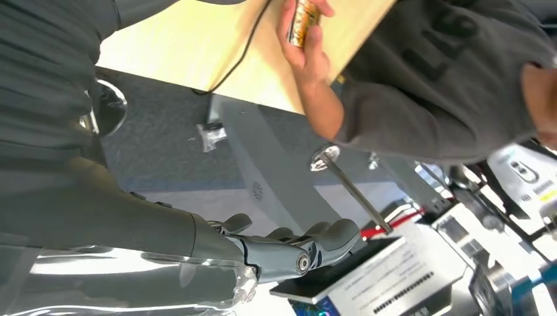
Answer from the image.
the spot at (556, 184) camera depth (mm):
1237
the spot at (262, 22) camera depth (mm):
380
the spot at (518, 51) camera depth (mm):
526
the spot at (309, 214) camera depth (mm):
1180
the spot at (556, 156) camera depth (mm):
1235
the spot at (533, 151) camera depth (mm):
1271
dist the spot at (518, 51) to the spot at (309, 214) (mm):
846
